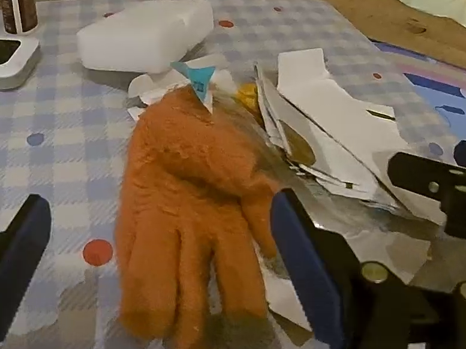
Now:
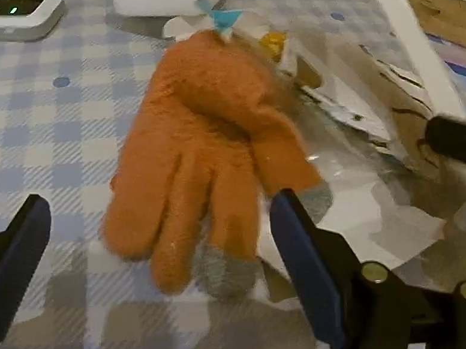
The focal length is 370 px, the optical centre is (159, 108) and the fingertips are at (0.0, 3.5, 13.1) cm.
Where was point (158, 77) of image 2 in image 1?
[137, 146]
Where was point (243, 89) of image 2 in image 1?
[232, 163]
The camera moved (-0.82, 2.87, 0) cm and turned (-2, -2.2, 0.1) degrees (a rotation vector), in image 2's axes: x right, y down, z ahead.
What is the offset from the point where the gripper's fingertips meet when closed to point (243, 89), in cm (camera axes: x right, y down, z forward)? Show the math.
Same point in image 1: (232, 163)
Lens distortion: small
Corrected for the turn = (232, 163) rotated by (2, 2.2, -0.1) degrees = (247, 150)
Parallax in y = 150 - 89 = 61 px
Pixels from centre = 150 - 108 = 42 px
Depth = (focal length × move down - pixels from centre × move ahead) / parallax = (370 × 2.87 - 42 × 0) / 61 = (1061.9 - 0) / 61 = 1061.9 / 61 = 17.4 cm
Right of the camera = (x - centre x) × depth / focal length = (243 - 159) × 17.4 / 370 = 4.0 cm
Down from the camera = (y - centre y) × depth / focal length = (89 - 108) × 17.4 / 370 = -0.9 cm
Offset = (right, down, depth) - fingertips = (4.0, -0.9, 17.4) - (0.0, 3.5, 13.1) = (4.0, -4.4, 4.3) cm
If I closed now, would that point be between the fingertips? no
